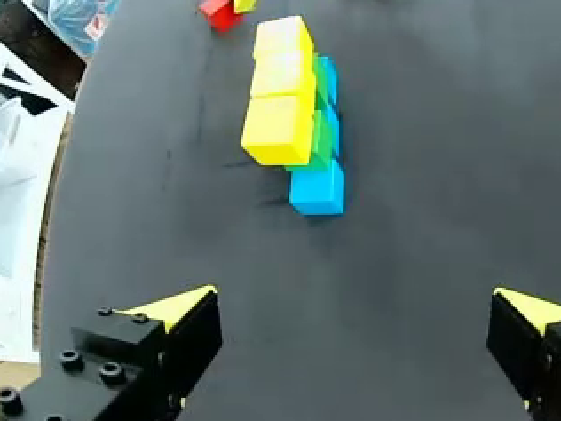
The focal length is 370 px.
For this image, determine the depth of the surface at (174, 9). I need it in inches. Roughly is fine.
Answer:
approx. 17 inches
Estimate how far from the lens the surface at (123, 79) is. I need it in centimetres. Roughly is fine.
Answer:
approx. 41 centimetres
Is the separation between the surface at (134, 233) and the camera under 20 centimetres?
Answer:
no
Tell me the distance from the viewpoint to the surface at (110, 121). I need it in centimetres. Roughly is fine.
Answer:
approx. 39 centimetres
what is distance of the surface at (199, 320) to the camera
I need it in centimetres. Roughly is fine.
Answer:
approx. 10 centimetres
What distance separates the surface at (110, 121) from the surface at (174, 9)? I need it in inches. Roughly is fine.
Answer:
approx. 7 inches
